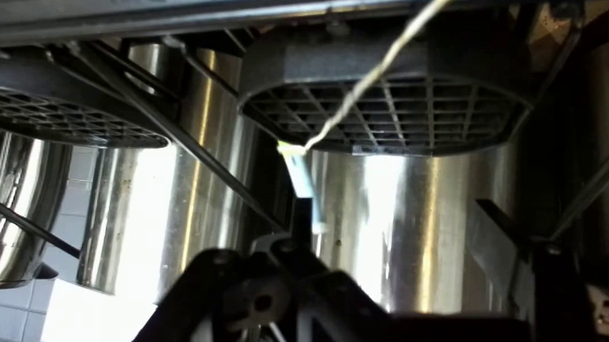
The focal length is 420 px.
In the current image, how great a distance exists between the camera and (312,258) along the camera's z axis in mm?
117

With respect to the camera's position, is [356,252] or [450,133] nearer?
[450,133]

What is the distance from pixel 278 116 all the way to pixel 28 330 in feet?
2.152

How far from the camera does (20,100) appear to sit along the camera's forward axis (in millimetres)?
192

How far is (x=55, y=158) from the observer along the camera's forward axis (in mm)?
357

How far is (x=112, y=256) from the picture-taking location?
0.912 ft

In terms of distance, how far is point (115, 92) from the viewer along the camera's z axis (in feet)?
0.598

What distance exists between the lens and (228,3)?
0.103 metres

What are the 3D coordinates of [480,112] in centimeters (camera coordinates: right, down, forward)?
(5.9, -2.0, 13.8)

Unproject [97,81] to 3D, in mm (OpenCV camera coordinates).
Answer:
(-84, -36, 172)

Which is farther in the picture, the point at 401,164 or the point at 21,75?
the point at 401,164

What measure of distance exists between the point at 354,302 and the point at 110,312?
0.761 feet

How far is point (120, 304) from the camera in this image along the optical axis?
26.8 centimetres

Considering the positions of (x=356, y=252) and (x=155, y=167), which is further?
(x=155, y=167)

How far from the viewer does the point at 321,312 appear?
8.7 cm

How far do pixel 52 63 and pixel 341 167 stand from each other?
0.134 m

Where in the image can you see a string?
[374, 76]

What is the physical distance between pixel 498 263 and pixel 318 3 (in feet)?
0.348
